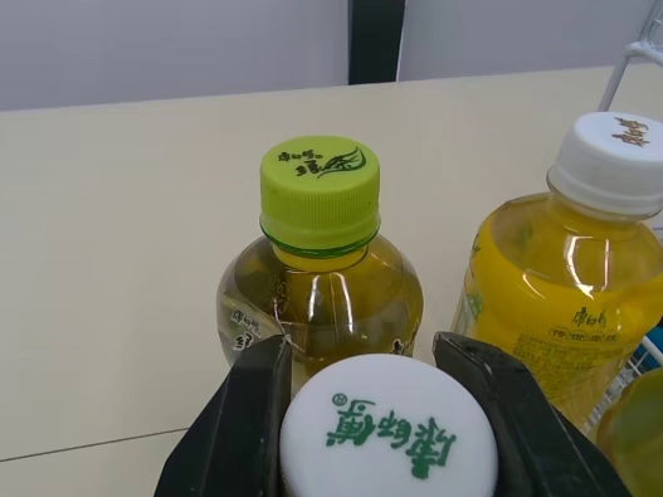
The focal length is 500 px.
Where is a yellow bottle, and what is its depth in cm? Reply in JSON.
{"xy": [386, 468], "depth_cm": 6.6}
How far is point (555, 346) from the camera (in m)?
0.15
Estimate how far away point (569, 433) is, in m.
0.07
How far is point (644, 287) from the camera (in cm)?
14.1
